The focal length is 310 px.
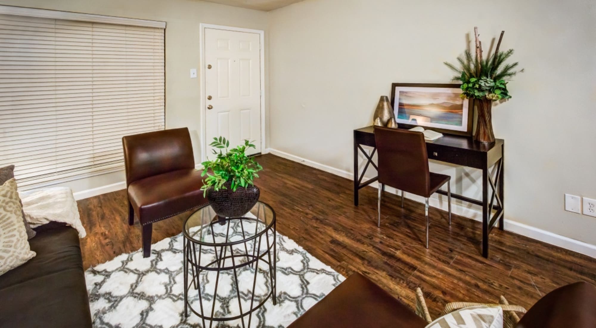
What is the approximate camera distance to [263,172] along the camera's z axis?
4.16 meters

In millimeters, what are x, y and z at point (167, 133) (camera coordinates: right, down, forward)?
(-1185, -274, 2783)

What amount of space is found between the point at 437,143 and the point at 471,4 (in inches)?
46.4

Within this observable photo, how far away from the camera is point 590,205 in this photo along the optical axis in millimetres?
2133

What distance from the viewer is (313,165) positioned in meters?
4.33

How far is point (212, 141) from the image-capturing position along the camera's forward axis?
4.38 meters

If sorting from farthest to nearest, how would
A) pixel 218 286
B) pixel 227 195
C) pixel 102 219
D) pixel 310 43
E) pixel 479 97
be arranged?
pixel 310 43 → pixel 102 219 → pixel 479 97 → pixel 218 286 → pixel 227 195

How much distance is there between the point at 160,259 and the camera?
213cm

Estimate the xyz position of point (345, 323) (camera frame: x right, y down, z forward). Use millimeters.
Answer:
(162, 545, 1052)

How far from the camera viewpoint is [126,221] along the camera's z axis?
274 centimetres

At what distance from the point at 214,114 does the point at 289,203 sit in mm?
1928

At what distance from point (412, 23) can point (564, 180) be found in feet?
5.95

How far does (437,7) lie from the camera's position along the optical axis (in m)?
2.71

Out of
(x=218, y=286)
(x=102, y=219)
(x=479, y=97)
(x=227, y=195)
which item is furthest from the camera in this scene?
(x=102, y=219)

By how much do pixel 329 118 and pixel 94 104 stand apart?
8.65 ft

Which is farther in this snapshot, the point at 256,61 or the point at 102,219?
the point at 256,61

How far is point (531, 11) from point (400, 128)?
1.30 meters

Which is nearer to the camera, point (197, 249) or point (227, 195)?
point (227, 195)

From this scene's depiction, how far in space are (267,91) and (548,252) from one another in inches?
155

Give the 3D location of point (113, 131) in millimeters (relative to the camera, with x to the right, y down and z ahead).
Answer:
(-2049, -355, 3408)

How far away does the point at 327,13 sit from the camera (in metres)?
3.74

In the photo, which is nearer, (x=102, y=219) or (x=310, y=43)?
(x=102, y=219)

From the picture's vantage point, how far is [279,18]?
4.46m
